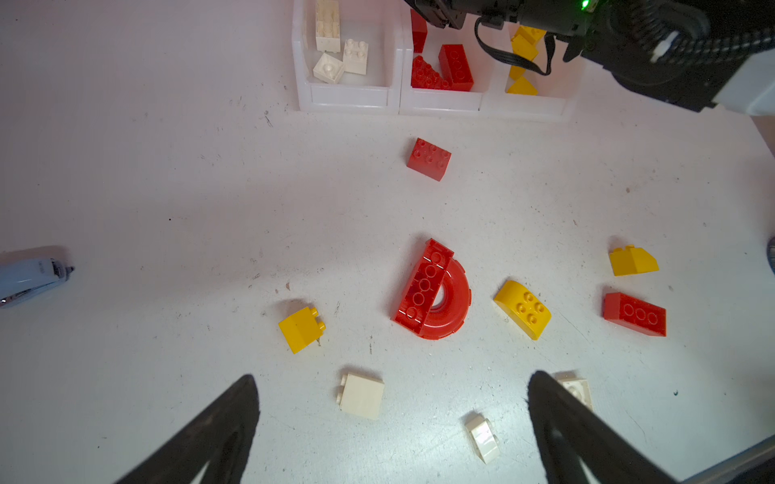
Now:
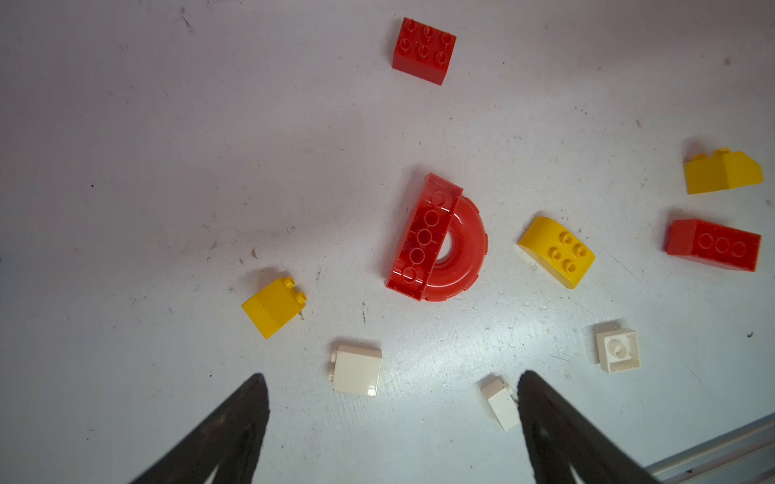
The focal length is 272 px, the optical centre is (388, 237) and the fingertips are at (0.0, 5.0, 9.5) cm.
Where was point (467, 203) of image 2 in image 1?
[456, 264]
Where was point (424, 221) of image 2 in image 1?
[424, 272]
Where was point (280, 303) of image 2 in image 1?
[308, 326]
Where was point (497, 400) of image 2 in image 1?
[479, 433]
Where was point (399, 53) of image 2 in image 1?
[413, 158]
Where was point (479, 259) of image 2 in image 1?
[464, 309]
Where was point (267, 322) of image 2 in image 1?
[297, 339]
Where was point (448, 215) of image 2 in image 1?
[442, 270]
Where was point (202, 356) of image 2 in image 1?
[226, 371]
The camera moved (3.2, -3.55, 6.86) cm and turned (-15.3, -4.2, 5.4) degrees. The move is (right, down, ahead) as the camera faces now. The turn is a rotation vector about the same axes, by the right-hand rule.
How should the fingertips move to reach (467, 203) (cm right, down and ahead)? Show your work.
Same point in image 1: (456, 264)
Lens distortion: small, but non-square pixels can throw off triangulation
Estimated depth ≈ 23.8 cm
Right of the camera ≈ 6.9 cm
Down from the camera ≈ -2.8 cm
From the fingertips = (right, down, depth) - fingertips = (6.9, -2.8, 23.8) - (0.0, 5.0, 9.5) = (6.9, -7.8, 14.3) cm
If I closed now, would that point be between the fingertips? no
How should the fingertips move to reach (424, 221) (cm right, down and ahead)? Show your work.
Same point in image 1: (424, 272)
Lens distortion: small, but non-square pixels can throw off triangulation
Estimated depth ≈ 22.8 cm
Right of the camera = (x - centre x) * depth / focal length = (424 - 388) * 22.8 / 272 = 3.0 cm
Down from the camera = (y - centre y) * depth / focal length = (221 - 237) * 22.8 / 272 = -1.3 cm
From the fingertips = (right, down, depth) - fingertips = (3.0, -1.3, 22.8) - (0.0, 5.0, 9.5) = (3.0, -6.3, 13.3) cm
If I closed now, would that point be between the fingertips? no
